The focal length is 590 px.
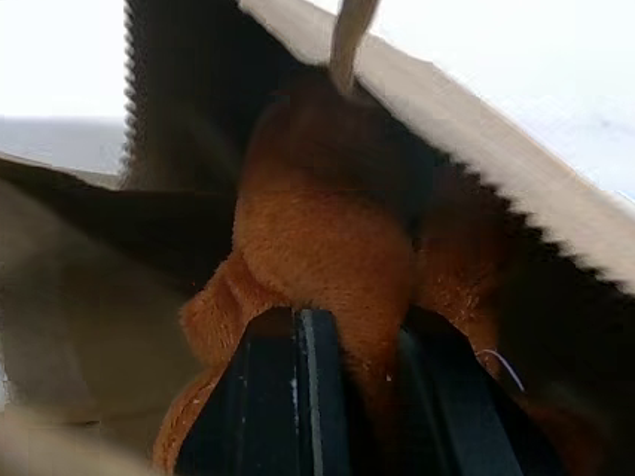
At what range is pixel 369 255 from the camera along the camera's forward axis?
88mm

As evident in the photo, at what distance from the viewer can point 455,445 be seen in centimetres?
6.3

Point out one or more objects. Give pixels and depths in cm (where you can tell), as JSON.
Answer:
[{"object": "paper bag", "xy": [558, 247]}, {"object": "brown toy", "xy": [320, 238], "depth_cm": 8.9}]

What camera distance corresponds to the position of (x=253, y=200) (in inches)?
3.86

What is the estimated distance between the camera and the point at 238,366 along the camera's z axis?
70 mm

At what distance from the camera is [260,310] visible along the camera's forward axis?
8.8cm

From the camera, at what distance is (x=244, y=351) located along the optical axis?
7.2cm

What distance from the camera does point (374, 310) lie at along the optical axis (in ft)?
0.268

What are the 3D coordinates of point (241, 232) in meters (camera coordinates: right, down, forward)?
(-0.013, -0.001, 0.099)

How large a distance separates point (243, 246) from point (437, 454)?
0.154ft

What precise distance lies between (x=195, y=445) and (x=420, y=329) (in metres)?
0.032

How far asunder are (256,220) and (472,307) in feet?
0.127

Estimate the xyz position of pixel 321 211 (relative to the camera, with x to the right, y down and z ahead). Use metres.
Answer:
(0.001, -0.004, 0.092)

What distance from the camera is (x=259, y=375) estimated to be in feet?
0.225
